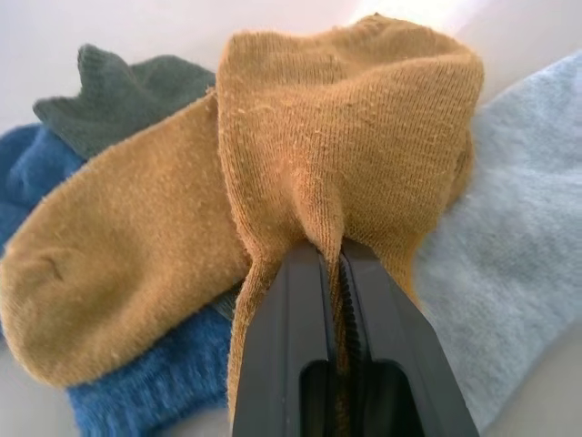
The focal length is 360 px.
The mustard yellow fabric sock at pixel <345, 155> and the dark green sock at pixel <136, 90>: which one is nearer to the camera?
the mustard yellow fabric sock
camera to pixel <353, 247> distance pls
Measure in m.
0.086 metres
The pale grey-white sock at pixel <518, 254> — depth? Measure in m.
0.108 metres
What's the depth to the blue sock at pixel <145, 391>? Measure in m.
0.096 metres
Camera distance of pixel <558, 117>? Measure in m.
0.130 metres
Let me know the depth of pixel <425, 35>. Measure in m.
0.129 metres
